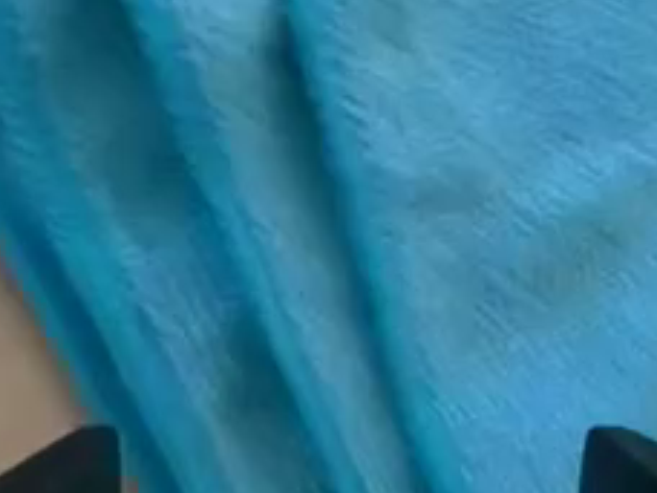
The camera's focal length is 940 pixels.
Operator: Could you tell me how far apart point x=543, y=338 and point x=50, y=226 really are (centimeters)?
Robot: 7.6 centimeters.
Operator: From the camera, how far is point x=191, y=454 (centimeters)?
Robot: 12.5 centimeters.
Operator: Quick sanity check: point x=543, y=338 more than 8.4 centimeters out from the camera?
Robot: Yes.
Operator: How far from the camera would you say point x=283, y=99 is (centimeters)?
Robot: 12.9 centimeters.
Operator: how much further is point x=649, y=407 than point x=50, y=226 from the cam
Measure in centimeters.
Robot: 3.6 centimeters.
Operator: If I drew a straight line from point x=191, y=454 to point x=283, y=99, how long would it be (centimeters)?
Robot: 5.0 centimeters.
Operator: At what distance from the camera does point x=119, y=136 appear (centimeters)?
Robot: 12.2 centimeters.
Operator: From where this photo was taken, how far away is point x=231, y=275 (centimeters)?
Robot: 12.8 centimeters.
